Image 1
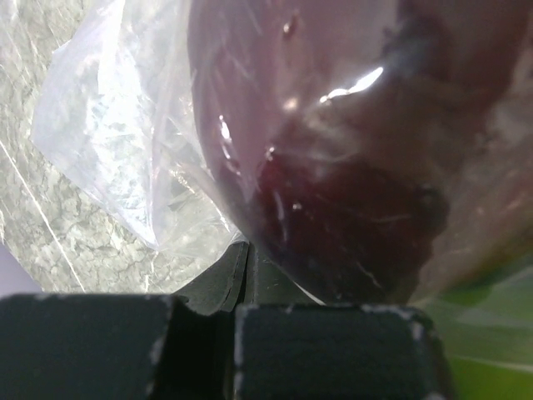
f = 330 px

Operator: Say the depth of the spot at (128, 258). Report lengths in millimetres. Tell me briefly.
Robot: I'd say 209 mm.
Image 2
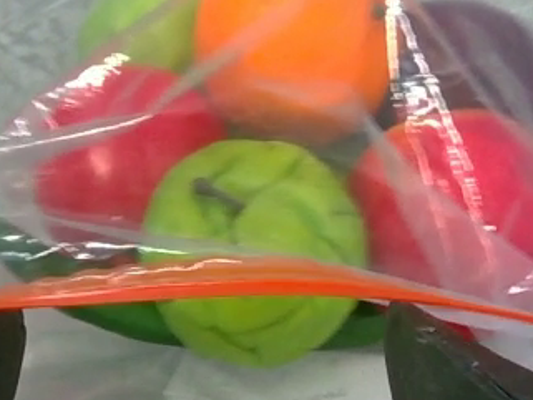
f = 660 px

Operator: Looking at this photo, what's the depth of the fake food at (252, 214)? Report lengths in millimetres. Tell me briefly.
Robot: Estimated at 186 mm.
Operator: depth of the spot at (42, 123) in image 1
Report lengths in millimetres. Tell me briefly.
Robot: Approximately 181 mm.
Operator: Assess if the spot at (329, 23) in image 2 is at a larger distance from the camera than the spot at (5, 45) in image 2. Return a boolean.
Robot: False
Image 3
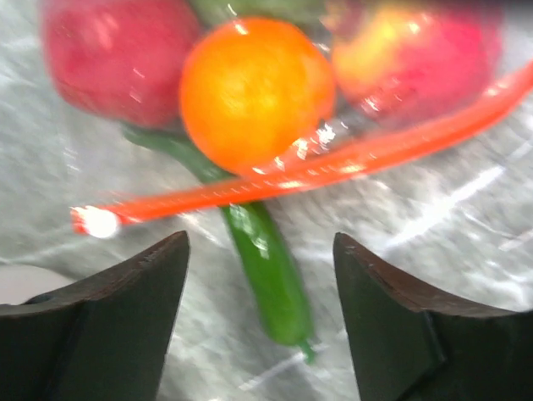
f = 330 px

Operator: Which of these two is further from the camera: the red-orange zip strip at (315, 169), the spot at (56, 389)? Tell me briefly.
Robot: It's the red-orange zip strip at (315, 169).
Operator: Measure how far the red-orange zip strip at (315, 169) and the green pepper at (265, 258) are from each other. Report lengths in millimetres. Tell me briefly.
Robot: About 63 mm.
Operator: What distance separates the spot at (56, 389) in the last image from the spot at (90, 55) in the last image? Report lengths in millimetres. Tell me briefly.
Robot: Straight line: 139 mm.
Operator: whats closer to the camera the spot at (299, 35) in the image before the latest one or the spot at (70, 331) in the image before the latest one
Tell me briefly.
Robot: The spot at (299, 35) in the image before the latest one is closer.
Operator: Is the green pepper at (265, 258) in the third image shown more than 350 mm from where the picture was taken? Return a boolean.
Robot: False
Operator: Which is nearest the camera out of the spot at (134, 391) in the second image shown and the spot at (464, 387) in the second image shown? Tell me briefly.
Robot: The spot at (464, 387) in the second image shown is nearer.
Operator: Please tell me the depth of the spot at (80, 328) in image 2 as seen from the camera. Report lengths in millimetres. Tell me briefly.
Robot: It's about 312 mm away.
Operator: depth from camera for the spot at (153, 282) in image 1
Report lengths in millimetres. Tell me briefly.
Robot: About 209 mm from the camera.
